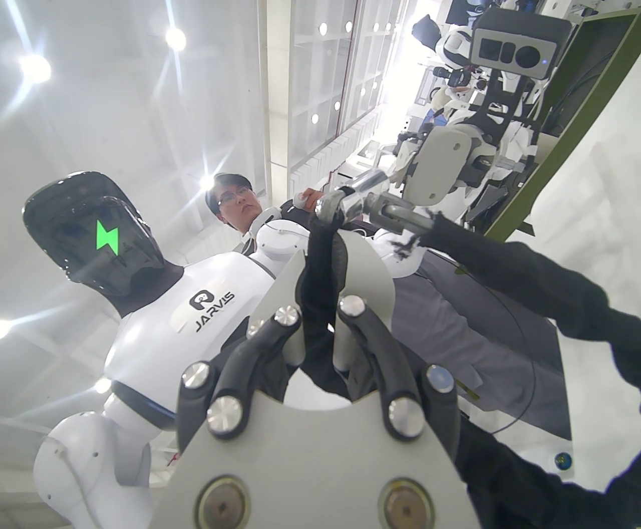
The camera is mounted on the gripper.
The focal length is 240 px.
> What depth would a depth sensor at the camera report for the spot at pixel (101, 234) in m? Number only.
0.39
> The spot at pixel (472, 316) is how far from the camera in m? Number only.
0.78
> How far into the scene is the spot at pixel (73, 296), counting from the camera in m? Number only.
2.85
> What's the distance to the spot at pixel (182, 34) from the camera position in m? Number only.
2.63
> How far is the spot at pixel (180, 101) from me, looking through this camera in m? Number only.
3.03
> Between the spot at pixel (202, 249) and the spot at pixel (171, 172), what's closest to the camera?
spot at pixel (171, 172)
